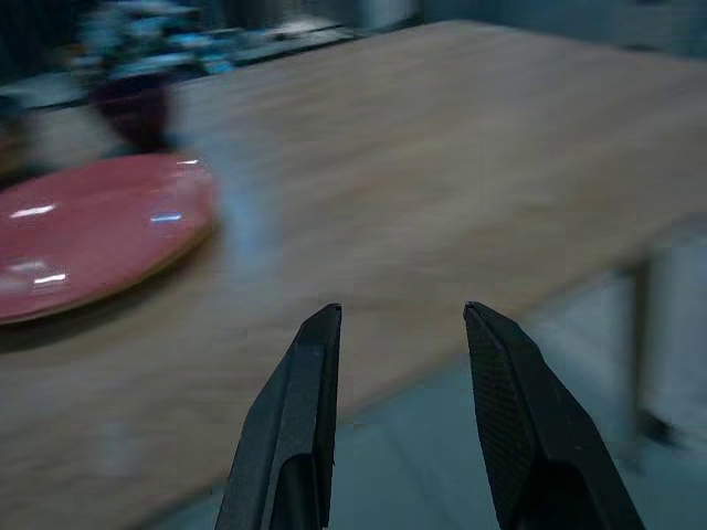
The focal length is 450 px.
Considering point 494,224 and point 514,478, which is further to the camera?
point 494,224

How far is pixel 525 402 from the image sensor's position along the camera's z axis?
0.235 feet

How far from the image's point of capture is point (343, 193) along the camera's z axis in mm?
350

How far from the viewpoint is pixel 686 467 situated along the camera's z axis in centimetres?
83.9

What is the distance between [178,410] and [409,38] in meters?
0.826

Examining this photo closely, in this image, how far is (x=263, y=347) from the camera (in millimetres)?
229

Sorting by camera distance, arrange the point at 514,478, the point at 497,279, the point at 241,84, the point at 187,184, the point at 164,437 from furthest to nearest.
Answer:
the point at 241,84 > the point at 187,184 > the point at 497,279 > the point at 164,437 > the point at 514,478

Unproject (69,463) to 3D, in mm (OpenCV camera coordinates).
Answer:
(-117, 85, 187)

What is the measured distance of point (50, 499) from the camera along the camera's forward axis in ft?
0.575

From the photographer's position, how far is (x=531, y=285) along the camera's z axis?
250mm

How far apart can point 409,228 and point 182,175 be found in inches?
7.54

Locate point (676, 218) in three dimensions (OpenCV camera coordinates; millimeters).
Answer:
(208, -25, 288)

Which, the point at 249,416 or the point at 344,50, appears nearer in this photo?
the point at 249,416

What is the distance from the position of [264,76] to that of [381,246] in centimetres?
59.2

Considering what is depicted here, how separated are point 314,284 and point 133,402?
0.361 feet

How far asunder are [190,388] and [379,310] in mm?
101

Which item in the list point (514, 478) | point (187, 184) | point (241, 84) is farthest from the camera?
point (241, 84)

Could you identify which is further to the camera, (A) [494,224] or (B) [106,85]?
(B) [106,85]

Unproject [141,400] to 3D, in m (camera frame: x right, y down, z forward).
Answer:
(-0.098, 0.066, 0.209)

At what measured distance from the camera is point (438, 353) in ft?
0.709

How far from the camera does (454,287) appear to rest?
253mm

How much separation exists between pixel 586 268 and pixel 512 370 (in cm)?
20.9

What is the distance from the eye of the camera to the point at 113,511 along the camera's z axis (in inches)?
6.70
